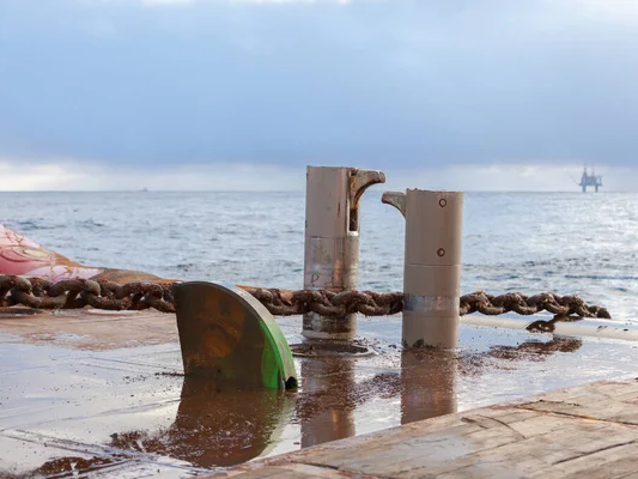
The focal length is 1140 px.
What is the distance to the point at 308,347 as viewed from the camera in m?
7.63

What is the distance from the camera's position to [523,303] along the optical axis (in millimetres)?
8857

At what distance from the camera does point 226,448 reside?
14.8ft

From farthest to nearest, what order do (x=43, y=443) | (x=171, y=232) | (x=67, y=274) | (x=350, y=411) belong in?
(x=171, y=232)
(x=67, y=274)
(x=350, y=411)
(x=43, y=443)

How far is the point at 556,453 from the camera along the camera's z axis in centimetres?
401

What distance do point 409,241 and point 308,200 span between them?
878mm

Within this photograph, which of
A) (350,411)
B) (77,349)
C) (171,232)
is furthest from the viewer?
(171,232)

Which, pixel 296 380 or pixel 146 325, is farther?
pixel 146 325

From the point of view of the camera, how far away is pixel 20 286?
298 inches

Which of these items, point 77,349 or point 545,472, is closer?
point 545,472

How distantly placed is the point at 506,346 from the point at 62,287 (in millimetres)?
3070

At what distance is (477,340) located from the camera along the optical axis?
27.2ft

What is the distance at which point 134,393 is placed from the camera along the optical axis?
575cm

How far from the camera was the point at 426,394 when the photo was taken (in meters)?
5.93

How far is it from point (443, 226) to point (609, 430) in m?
3.45

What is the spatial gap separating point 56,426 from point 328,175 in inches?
145

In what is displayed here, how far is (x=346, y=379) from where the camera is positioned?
6.42 metres

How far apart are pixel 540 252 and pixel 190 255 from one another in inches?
510

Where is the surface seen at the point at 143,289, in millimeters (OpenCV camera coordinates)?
(-1161, 328, 7555)

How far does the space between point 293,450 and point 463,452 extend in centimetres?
70

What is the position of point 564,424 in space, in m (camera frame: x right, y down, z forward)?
(0.97, 0.73, 4.53)

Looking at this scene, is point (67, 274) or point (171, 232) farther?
point (171, 232)

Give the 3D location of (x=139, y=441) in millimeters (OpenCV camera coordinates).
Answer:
(-728, 818, 4642)
